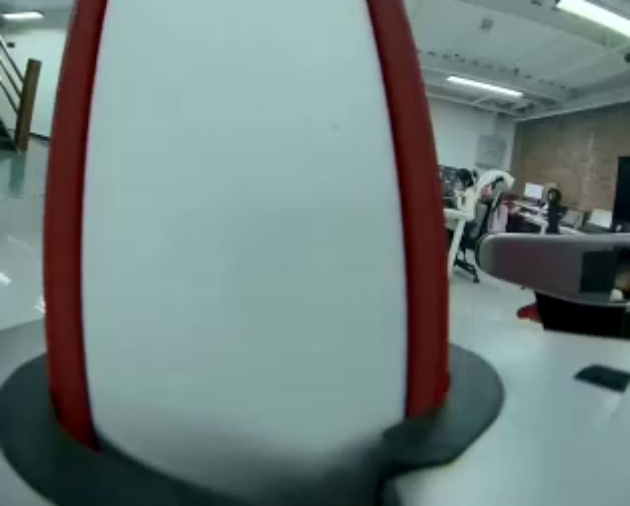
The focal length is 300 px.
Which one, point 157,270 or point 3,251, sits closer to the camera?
point 157,270

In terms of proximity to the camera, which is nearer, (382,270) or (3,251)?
(382,270)

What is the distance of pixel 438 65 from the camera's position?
159.23 inches

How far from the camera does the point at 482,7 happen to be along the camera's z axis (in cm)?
214.6

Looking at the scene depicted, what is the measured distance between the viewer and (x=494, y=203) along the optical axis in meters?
3.23

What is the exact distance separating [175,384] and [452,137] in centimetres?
613.6

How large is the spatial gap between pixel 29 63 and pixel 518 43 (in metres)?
6.50

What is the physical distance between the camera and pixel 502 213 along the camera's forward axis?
10.776ft

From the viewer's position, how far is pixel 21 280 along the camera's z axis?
1.28 m

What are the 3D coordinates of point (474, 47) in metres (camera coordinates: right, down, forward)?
(2.374, -2.610, 3.427)

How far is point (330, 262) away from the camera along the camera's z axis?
52 millimetres

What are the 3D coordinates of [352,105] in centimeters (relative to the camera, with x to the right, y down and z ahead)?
(0.7, -2.5, 4.8)

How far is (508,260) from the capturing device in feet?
0.57

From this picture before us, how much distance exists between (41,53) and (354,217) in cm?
625.0

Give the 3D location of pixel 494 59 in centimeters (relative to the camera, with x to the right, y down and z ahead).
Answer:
(281.3, -257.7, 366.7)

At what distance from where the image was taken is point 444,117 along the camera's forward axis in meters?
5.10

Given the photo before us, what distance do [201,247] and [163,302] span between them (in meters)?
0.01

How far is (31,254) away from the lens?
153.3cm
